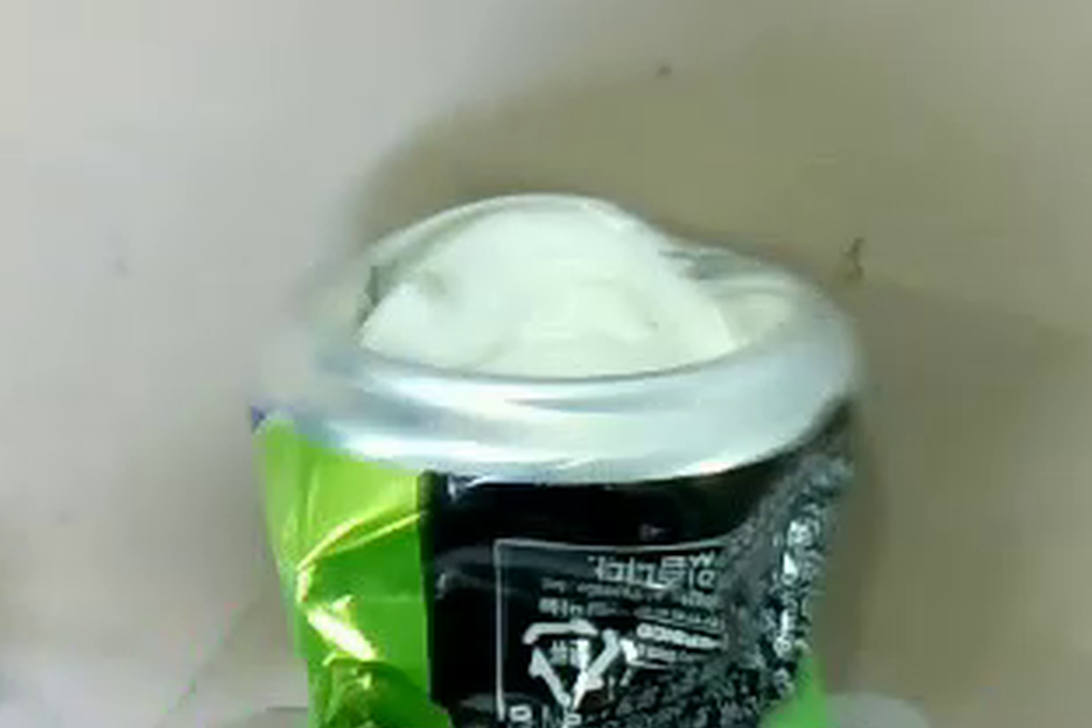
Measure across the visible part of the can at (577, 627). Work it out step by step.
Physical size ≈ 5.0 cm
Edge pixels: (289, 601), (805, 648)
Apparent size = sqrt((805 - 289)^2 + (648 - 601)^2) = 518 px
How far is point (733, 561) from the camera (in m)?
0.113
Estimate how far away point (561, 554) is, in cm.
10.8
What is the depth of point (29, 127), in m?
0.142
